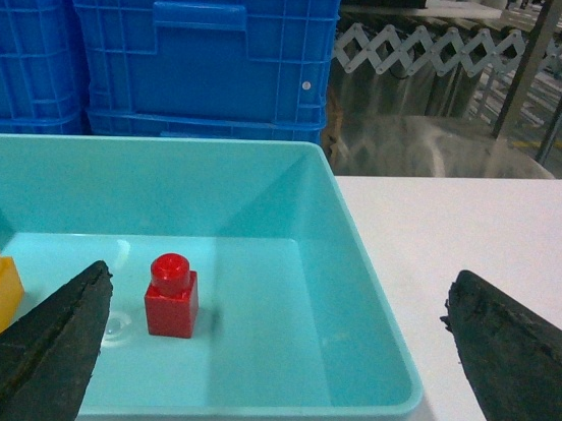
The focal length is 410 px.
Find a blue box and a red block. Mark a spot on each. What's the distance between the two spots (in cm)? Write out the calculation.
Blue box: at (374, 335), depth ≈ 19.1 cm
Red block: at (172, 297), depth ≈ 27.0 cm
Difference across the image ≈ 10.8 cm
Depth difference = 27.0 - 19.1 = 7.9 cm
Distance = √(difference across the image² + depth difference²) = √(10.8² + 7.9²) = 13.4 cm
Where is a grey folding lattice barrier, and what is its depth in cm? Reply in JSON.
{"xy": [430, 49], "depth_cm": 123.9}
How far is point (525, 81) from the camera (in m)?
1.11
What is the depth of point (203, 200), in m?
0.37
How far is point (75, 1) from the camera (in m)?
0.47
